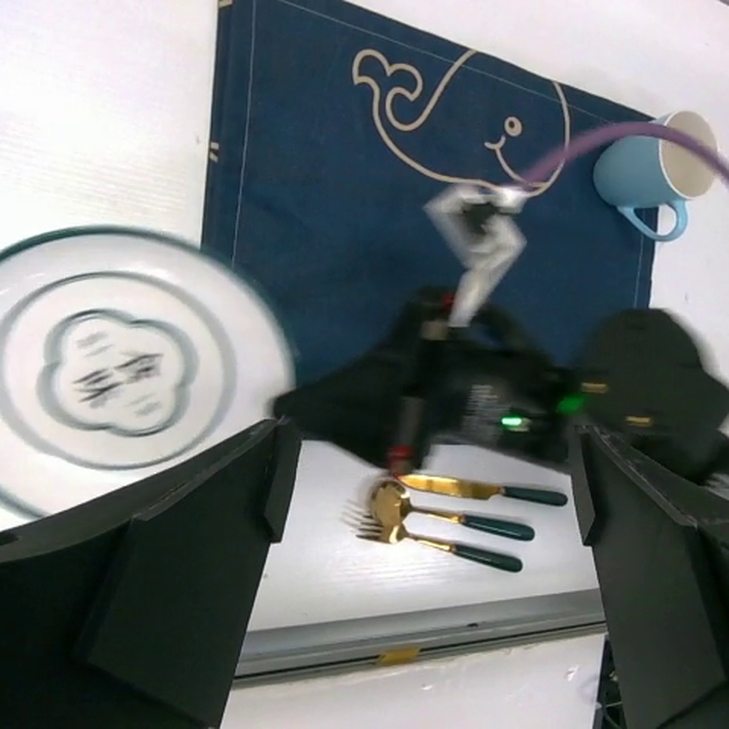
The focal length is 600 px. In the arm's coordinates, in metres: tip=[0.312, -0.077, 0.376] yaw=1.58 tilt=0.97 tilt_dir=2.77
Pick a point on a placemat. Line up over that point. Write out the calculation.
Placemat: at (351, 113)
Where the gripper would land: (227, 384)
Gap right in the image: about 0.096 m
Gap up in the image: about 0.230 m
Image right, in the arm's axes = (cos(yaw), sin(yaw)) = (cos(1.58), sin(1.58)) = (-0.009, 1.000)
Image up, in the arm's axes = (-sin(yaw), cos(yaw)) = (-1.000, -0.009)
Move = gap right * image right + gap up * image up = 0.096 * (-0.009, 1.000) + 0.230 * (-1.000, -0.009) = (-0.231, 0.094) m
Goal = tip + move = (0.312, -0.077) + (-0.231, 0.094) = (0.081, 0.017) m
Length of the move = sqrt((-0.231)^2 + 0.094^2) = 0.249 m
Lined up before moving (within 0.02 m)? 0.249 >= 0.02, so no
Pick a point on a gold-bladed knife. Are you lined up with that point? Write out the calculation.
Gold-bladed knife: at (439, 485)
Where the gripper would land: (227, 384)
Gap right in the image: about 0.189 m
Gap up in the image: about -0.096 m
Image right, in the arm's axes = (cos(yaw), sin(yaw)) = (cos(1.58), sin(1.58)) = (-0.009, 1.000)
Image up, in the arm's axes = (-sin(yaw), cos(yaw)) = (-1.000, -0.009)
Move = gap right * image right + gap up * image up = 0.189 * (-0.009, 1.000) + (-0.096) * (-1.000, -0.009) = (0.094, 0.190) m
Goal = tip + move = (0.312, -0.077) + (0.094, 0.190) = (0.406, 0.113) m
Length of the move = sqrt(0.094^2 + 0.190^2) = 0.212 m
Lined up (within 0.02 m)? 0.212 >= 0.02, so no
